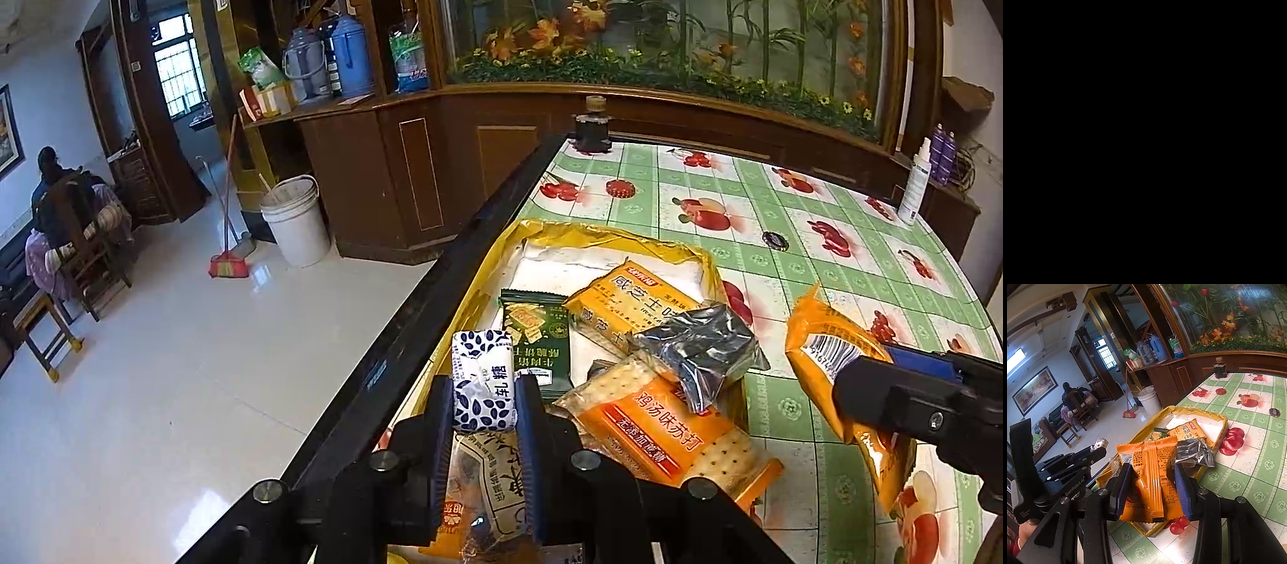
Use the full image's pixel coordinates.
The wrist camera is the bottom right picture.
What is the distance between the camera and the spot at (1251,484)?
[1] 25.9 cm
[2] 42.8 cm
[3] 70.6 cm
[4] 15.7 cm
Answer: [4] 15.7 cm
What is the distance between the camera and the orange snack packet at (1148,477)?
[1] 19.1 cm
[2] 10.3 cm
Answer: [2] 10.3 cm
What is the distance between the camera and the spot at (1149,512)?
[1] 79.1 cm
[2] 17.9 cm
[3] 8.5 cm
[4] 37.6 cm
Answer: [3] 8.5 cm
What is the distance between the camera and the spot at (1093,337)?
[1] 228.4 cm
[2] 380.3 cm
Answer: [2] 380.3 cm
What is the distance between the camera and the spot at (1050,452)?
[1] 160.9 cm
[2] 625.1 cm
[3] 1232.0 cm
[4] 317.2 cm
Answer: [4] 317.2 cm
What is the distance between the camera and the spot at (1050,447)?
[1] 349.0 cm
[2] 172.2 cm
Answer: [1] 349.0 cm
